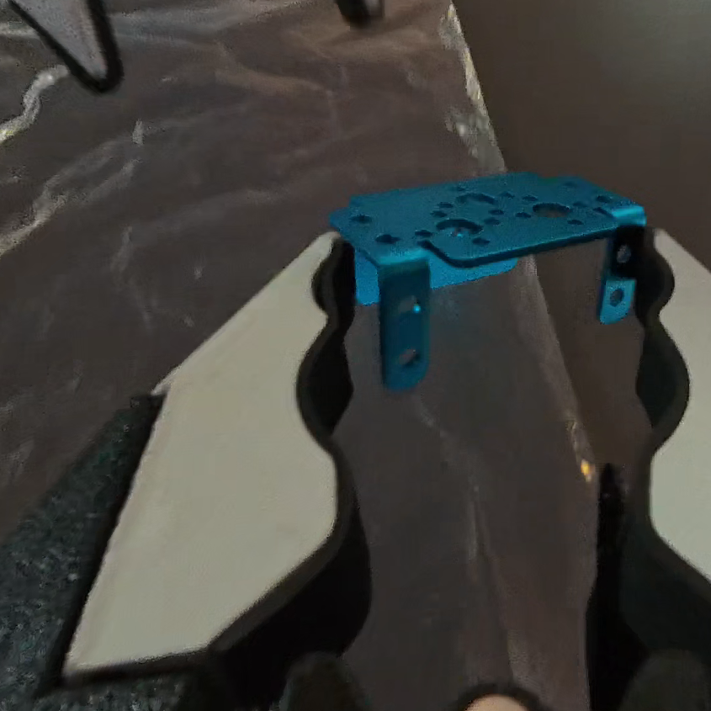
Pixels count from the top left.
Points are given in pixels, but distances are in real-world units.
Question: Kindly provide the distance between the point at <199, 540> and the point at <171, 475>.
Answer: ~1.1 centimeters

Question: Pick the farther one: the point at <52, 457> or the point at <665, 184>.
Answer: the point at <665, 184>

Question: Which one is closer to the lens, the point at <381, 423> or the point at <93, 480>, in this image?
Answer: the point at <93, 480>

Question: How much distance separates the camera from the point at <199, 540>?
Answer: ~7.8 centimeters

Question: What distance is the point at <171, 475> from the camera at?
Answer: ~8.6 centimeters

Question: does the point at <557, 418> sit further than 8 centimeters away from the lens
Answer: yes

